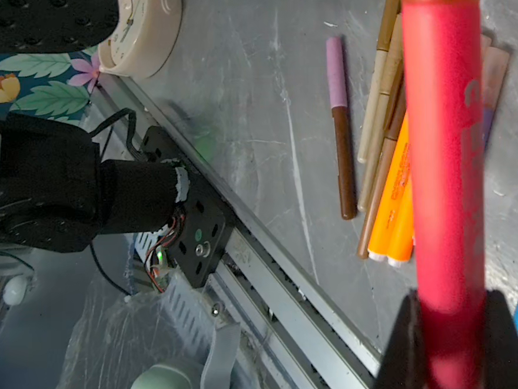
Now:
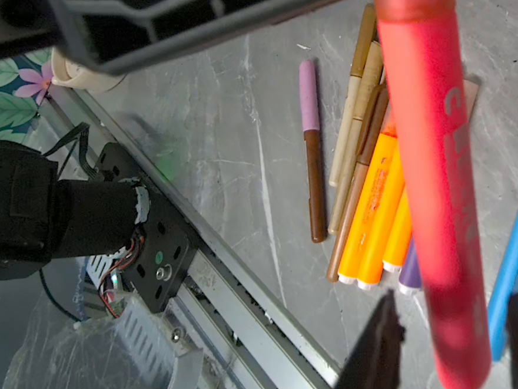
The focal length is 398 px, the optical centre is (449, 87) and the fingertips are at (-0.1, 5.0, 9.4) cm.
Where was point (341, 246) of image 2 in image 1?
[370, 223]
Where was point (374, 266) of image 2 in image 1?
[404, 242]
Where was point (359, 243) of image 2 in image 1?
[388, 219]
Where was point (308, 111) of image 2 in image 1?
[336, 88]
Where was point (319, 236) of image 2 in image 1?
[349, 213]
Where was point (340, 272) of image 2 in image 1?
[370, 248]
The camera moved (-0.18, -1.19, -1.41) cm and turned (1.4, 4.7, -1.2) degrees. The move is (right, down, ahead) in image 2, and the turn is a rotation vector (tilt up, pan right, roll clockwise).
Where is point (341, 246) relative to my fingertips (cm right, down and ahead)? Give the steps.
Same point in image 1: (370, 223)
Lens distortion: small, but non-square pixels can throw off triangulation
Estimated depth: about 27.9 cm
Right of the camera: about -7.7 cm
Down from the camera: about 10.5 cm
Offset = (right, down, depth) - fingertips = (-7.7, 10.5, 27.9) - (-0.1, 5.0, 9.4) = (-7.6, 5.5, 18.5) cm
Between the fingers? no
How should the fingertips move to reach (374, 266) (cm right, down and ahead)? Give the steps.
Same point in image 1: (404, 242)
Lens distortion: small, but non-square pixels can throw off triangulation
Estimated depth: about 26.2 cm
Right of the camera: about -5.0 cm
Down from the camera: about 11.1 cm
Offset = (right, down, depth) - fingertips = (-5.0, 11.1, 26.2) - (-0.1, 5.0, 9.4) = (-4.9, 6.1, 16.8) cm
Between the fingers? no
